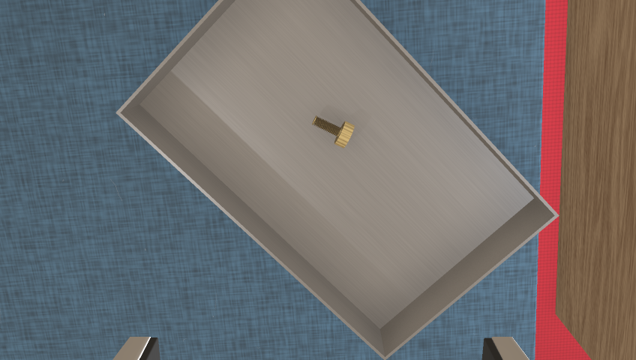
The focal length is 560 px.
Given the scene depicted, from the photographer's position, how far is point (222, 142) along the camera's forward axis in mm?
435

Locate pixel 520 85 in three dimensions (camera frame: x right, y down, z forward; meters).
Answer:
(0.154, -0.072, 0.422)

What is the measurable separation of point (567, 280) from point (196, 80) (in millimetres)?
1139

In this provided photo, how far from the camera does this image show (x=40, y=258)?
1.530 feet

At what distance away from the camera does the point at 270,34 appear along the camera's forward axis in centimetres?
41.2

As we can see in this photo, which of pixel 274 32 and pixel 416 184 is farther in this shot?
pixel 416 184

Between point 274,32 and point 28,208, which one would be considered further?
point 28,208

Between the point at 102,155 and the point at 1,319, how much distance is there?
17.9cm

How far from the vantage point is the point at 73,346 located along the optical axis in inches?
19.24

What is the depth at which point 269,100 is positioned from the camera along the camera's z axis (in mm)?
425

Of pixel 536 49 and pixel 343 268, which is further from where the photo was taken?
pixel 343 268

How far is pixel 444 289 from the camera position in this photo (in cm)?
44.4

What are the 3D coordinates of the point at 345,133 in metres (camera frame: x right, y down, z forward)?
(0.020, -0.035, 0.413)

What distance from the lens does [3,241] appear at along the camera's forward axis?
463 millimetres

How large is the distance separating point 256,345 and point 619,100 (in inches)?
32.84

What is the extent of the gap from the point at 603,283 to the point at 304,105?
0.936m

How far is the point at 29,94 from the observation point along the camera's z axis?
43.0 centimetres
